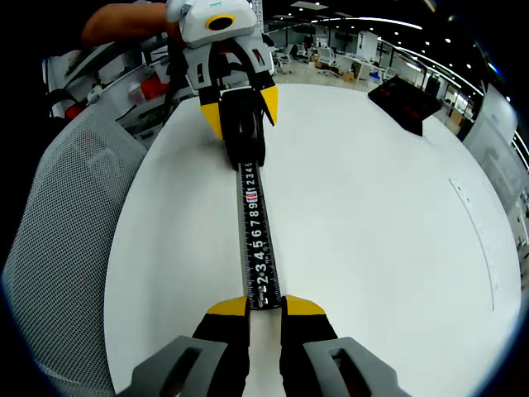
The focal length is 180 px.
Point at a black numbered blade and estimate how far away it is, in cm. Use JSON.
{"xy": [263, 291], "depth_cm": 11.7}
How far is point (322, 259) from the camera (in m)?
0.140
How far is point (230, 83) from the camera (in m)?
0.844
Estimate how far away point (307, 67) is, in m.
3.117
